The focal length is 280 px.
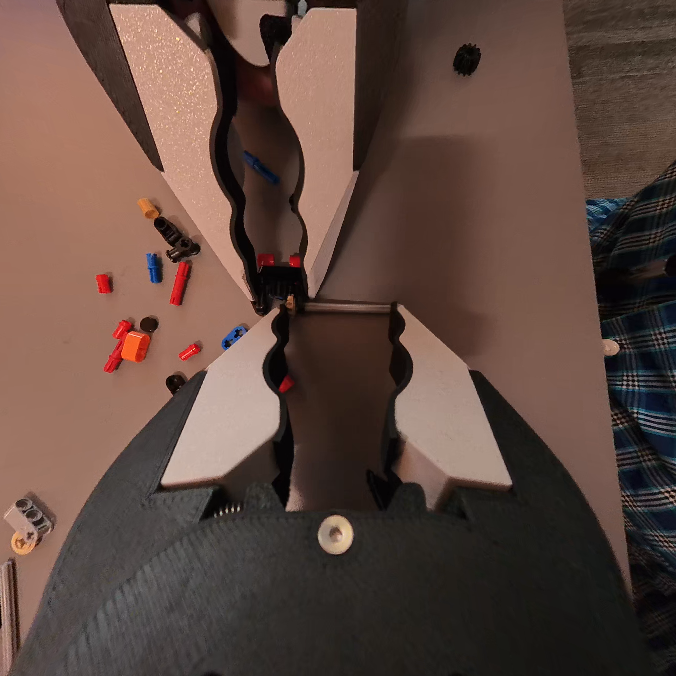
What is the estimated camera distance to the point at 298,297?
0.488ft

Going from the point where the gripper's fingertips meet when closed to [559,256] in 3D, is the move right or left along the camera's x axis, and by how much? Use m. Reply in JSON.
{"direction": "right", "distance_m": 0.120}

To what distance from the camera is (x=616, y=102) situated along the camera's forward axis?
3.023 feet

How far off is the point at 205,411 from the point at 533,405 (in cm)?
15.7

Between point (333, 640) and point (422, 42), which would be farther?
point (422, 42)

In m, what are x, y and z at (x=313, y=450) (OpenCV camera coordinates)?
(-0.013, 0.060, 0.151)

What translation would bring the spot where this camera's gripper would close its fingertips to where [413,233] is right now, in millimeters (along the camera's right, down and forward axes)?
(41, -42, 4)

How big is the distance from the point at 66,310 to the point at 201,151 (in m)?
0.13

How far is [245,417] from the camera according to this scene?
76 millimetres

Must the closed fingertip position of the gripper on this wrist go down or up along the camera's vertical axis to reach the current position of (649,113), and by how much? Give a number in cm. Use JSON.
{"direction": "up", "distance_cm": 70.9}

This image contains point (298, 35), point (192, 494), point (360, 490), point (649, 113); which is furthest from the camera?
point (649, 113)

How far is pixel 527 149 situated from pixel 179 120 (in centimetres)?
17.3

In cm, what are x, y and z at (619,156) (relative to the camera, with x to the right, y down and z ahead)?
(90.3, -58.3, 91.1)

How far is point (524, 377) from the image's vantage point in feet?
0.49

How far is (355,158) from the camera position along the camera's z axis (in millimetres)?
103

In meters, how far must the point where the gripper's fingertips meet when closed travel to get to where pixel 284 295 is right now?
0.03

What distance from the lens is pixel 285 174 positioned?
0.524 ft

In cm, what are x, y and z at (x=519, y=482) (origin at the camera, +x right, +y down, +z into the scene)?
(3.9, 3.1, 6.1)

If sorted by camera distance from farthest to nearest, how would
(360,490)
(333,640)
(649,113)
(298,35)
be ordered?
1. (649,113)
2. (360,490)
3. (298,35)
4. (333,640)

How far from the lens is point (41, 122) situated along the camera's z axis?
0.16 metres

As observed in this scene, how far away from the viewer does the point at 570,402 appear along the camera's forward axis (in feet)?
0.49

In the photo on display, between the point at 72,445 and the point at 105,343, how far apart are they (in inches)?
2.29

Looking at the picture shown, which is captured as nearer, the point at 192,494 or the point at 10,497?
the point at 192,494

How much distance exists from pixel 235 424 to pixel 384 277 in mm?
112

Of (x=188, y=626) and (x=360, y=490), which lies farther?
(x=360, y=490)

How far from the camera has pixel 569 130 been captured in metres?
0.16

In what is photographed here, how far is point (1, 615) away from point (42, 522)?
0.157 ft
